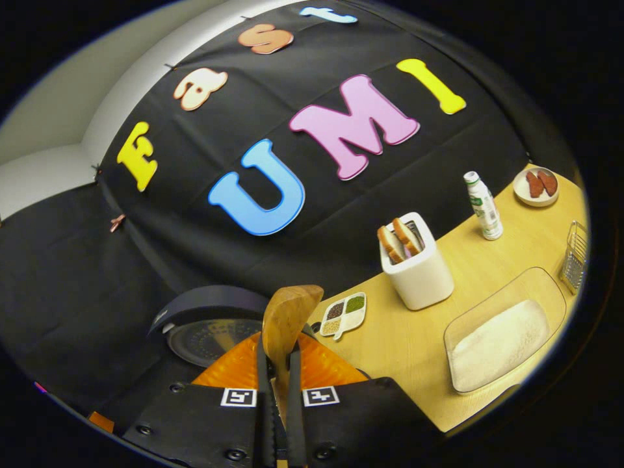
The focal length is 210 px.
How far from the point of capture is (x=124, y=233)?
0.62 meters

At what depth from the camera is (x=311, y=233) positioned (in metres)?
0.73

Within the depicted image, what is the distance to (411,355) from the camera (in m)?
0.33

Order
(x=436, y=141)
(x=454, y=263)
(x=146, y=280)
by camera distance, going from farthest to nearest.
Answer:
(x=146, y=280) > (x=436, y=141) > (x=454, y=263)

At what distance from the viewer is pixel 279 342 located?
4.13 inches

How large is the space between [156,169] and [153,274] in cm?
51.6

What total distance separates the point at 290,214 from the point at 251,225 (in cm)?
15.3

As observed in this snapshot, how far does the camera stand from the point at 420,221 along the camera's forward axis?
0.49 m

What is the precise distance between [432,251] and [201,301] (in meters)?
0.41

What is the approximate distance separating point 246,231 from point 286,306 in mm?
667

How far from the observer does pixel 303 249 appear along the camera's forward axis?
29.54 inches

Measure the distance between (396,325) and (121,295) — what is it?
3.371ft

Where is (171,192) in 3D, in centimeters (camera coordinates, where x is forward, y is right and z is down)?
(70.0, -56.3, -19.9)

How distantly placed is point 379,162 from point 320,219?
0.982 ft

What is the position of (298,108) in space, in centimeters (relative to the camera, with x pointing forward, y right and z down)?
(59.1, -2.5, -48.0)

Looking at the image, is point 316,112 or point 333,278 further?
point 333,278

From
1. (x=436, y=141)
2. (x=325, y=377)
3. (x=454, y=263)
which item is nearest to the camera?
(x=325, y=377)

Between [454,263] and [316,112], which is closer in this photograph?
[454,263]

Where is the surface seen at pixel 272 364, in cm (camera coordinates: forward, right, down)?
(9.7, -1.9, 8.5)

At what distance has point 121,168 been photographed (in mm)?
689

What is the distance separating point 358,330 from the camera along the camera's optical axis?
1.682 feet

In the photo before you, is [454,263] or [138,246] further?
[138,246]

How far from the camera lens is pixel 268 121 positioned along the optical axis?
615mm
